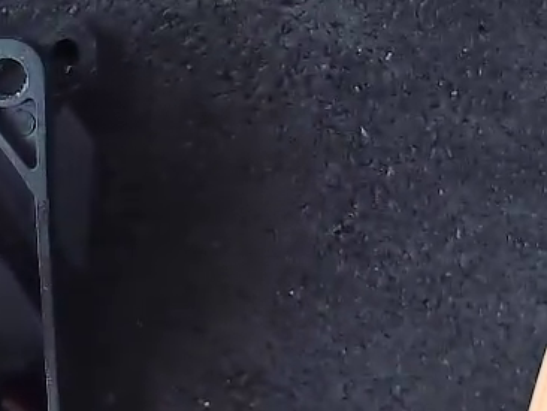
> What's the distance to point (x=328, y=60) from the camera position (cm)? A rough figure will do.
It's about 12cm away.
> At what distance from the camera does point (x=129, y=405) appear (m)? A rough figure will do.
0.14m or so.
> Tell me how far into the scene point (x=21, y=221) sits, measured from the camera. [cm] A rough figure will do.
Around 10cm.
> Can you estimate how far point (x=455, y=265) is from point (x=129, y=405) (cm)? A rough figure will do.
Approximately 6cm.
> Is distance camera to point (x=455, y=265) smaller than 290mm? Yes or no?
yes
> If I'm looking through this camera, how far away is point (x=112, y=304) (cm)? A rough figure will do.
I'd say 13cm.
